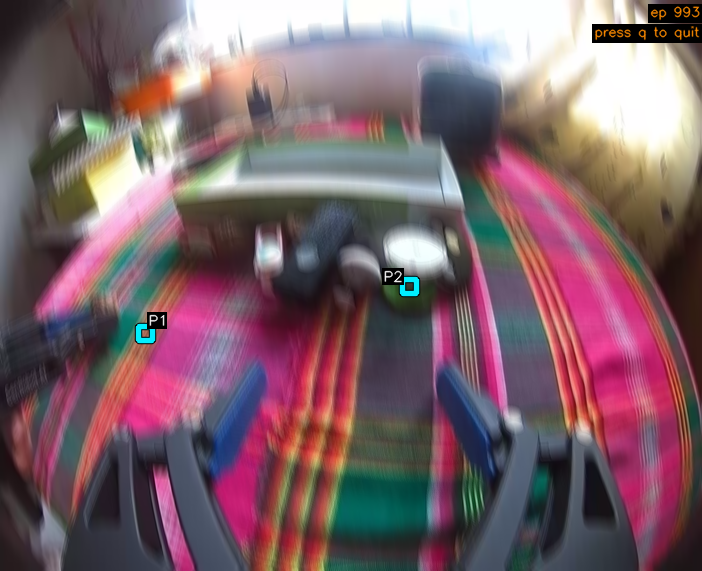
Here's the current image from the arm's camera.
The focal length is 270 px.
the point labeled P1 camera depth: 145 millimetres
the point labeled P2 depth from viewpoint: 148 millimetres
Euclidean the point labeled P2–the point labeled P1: 176 millimetres
